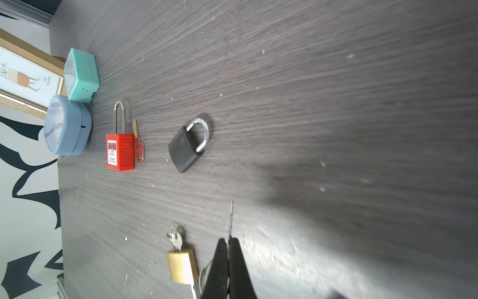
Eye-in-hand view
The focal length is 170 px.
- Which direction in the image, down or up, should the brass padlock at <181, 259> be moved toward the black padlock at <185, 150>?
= up
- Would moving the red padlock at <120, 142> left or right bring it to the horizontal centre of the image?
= right
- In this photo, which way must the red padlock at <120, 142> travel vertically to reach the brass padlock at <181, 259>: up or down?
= down
